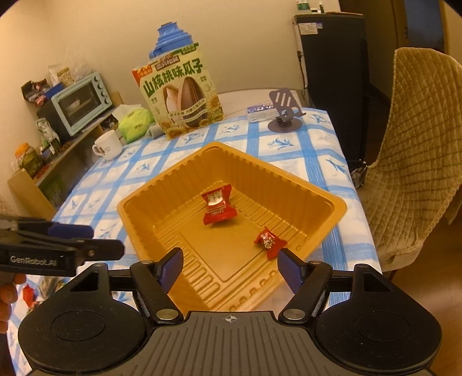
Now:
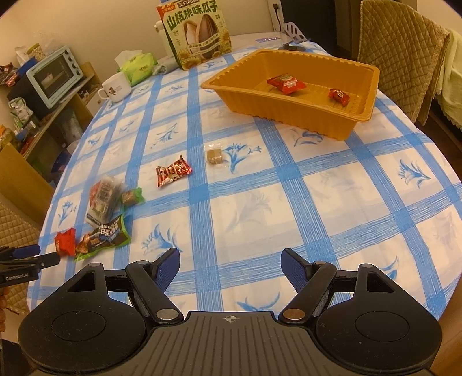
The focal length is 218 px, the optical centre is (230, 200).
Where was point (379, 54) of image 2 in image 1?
[410, 125]
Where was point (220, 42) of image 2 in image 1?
[208, 109]
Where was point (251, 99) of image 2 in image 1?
[145, 240]
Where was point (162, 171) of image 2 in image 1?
hidden
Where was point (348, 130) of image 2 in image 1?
hidden
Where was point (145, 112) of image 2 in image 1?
[110, 193]
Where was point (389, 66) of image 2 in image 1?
[420, 143]
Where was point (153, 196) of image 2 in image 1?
hidden
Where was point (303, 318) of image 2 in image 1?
on the gripper
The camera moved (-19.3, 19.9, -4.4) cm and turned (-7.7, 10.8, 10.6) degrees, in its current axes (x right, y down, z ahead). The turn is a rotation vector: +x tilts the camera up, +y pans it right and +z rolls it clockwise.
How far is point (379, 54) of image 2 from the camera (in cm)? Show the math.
Same point in image 1: (410, 125)
Lens distortion: too large to triangulate
Estimated depth ≈ 57.6 cm
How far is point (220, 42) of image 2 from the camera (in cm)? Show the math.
Same point in image 1: (208, 109)
Lens distortion: too large to triangulate
Estimated depth ≈ 56.6 cm
